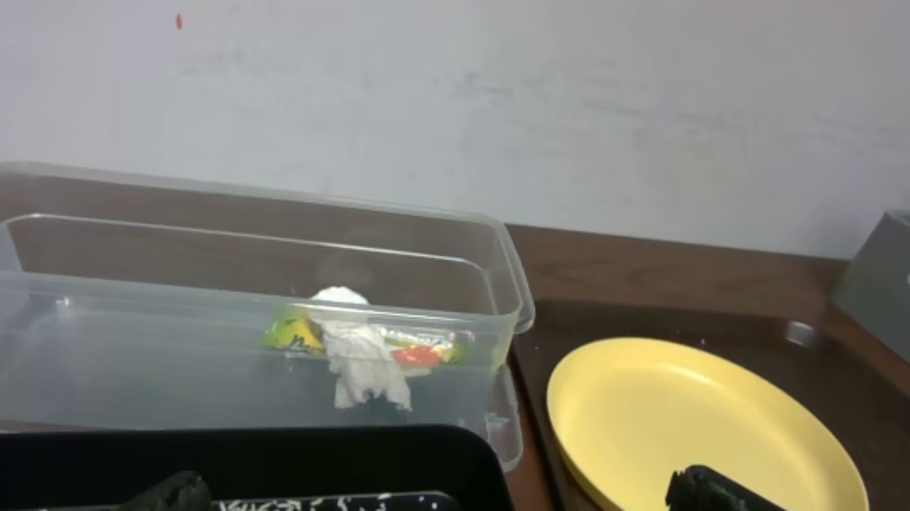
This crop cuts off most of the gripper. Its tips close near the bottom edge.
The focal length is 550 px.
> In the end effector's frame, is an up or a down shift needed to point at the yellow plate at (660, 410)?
Down.
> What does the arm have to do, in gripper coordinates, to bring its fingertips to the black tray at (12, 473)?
Left 0.187 m, then down 0.100 m, then forward 0.111 m.
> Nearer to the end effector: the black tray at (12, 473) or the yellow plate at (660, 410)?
The black tray.
